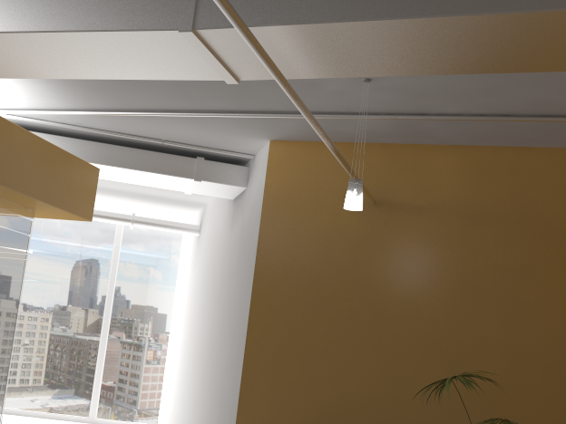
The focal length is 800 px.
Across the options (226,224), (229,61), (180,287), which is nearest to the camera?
(229,61)

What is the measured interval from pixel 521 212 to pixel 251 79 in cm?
398

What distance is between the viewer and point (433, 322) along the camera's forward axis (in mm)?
9040

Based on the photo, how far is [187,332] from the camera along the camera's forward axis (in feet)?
48.3

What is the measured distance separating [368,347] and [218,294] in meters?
3.45

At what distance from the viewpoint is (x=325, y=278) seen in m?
9.47

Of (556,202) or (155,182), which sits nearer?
(556,202)

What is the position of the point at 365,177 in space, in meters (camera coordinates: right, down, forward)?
(0.97, -0.41, 9.59)

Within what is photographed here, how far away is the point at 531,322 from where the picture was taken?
878 centimetres

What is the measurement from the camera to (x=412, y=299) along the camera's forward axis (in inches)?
360

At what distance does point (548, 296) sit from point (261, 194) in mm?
3490

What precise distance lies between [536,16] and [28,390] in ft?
46.4

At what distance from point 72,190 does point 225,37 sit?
463 centimetres

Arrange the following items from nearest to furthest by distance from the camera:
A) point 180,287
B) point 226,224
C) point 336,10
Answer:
point 336,10, point 226,224, point 180,287

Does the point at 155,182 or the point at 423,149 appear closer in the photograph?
the point at 423,149

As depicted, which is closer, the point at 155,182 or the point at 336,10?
the point at 336,10

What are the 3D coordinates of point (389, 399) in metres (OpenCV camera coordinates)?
(1.18, 2.09, 8.99)

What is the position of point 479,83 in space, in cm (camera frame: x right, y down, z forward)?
(174, -114, 744)

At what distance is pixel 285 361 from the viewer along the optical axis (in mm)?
9394

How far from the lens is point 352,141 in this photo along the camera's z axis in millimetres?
9704

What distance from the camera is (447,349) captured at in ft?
29.4

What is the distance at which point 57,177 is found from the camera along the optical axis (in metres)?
9.34

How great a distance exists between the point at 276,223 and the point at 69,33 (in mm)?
4394
